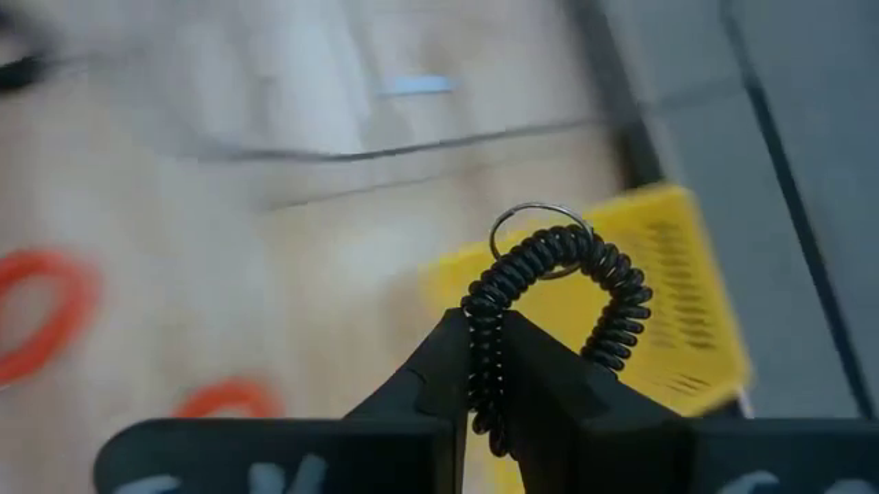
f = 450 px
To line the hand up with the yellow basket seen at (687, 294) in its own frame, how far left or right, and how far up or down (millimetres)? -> 125 right / 54 down
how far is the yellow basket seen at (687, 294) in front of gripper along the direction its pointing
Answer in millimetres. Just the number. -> 126
